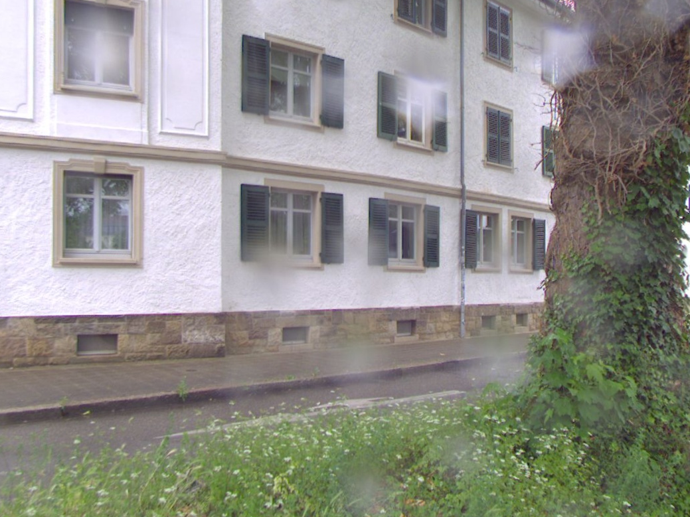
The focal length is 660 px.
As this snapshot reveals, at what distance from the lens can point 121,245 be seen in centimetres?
1253

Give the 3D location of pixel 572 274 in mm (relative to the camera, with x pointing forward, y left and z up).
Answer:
(4901, -1686, -114)

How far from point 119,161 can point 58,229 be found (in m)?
1.59

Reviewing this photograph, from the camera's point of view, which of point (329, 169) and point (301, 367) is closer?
point (301, 367)

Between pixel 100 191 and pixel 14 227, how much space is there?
1575mm

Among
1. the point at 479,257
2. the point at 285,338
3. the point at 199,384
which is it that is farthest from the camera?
the point at 479,257

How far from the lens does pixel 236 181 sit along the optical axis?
13.4 metres

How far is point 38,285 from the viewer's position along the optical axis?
1151 centimetres

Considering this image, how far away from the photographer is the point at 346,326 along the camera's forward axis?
14800mm

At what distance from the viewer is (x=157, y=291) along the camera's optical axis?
12.3m

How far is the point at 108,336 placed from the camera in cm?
1202

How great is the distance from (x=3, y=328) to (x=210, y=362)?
11.5ft

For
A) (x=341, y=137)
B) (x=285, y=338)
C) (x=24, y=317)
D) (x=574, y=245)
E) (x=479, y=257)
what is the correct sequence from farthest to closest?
(x=479, y=257)
(x=341, y=137)
(x=285, y=338)
(x=24, y=317)
(x=574, y=245)

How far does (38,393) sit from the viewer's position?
29.0ft

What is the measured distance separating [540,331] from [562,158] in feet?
4.22

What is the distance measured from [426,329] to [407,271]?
1.52 metres

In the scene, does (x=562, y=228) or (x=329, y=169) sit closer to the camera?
(x=562, y=228)

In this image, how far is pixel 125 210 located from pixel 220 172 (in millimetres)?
1943

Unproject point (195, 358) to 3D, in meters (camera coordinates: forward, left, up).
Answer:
(12.34, 2.81, -1.80)

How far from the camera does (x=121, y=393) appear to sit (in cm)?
886

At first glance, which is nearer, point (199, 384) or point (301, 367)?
point (199, 384)

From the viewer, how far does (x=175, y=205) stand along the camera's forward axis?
1250 centimetres

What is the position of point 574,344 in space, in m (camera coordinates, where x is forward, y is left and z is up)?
(4.33, -1.51, -0.54)
